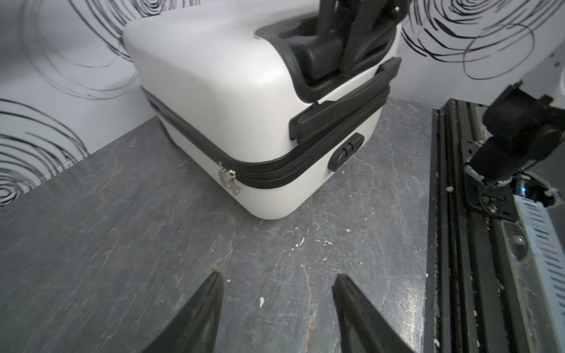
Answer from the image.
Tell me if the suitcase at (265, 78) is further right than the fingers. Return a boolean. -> false
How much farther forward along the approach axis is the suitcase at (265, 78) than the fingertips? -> 0.114 m
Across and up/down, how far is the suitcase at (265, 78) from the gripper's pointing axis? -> left by 0.012 m, up by 0.082 m
